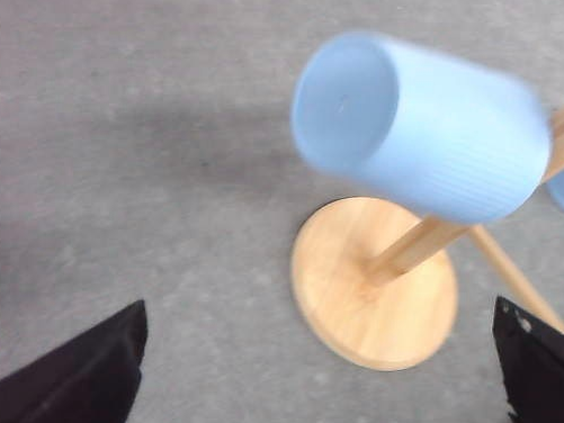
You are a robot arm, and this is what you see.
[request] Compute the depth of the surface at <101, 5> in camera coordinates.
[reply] 19.3 inches
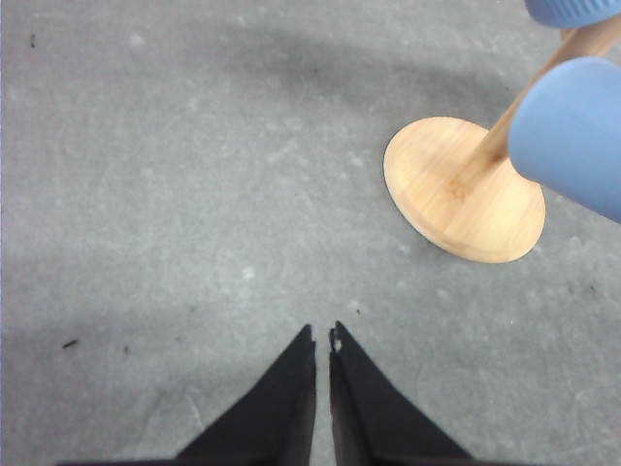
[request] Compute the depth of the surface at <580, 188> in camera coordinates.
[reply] 9.0 inches
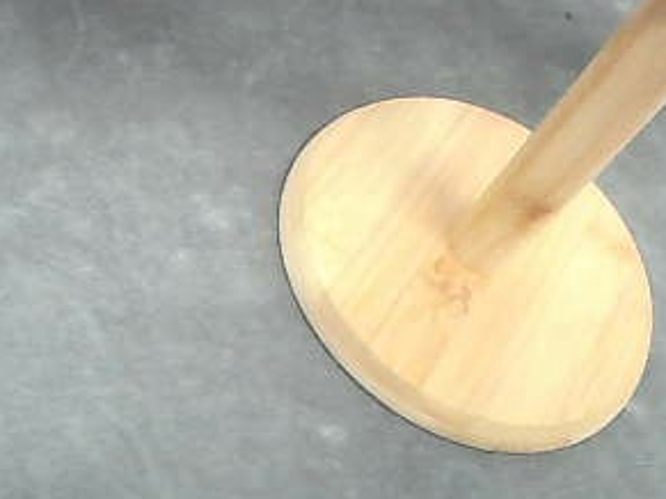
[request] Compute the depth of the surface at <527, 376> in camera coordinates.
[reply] 14.6 inches
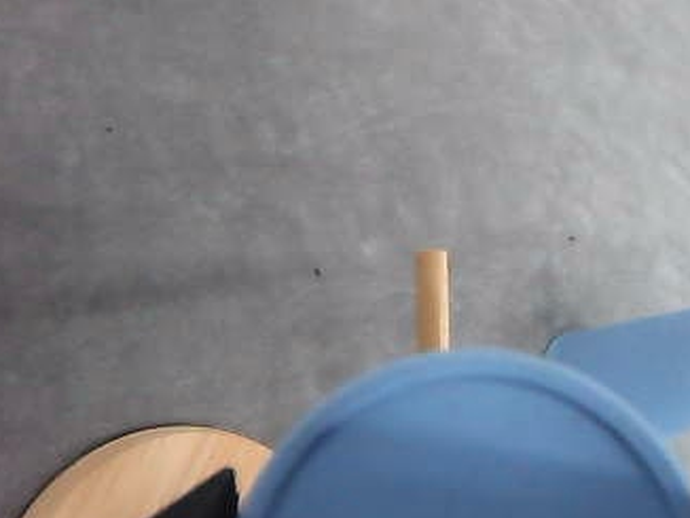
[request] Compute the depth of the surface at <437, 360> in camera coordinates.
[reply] 4.3 inches
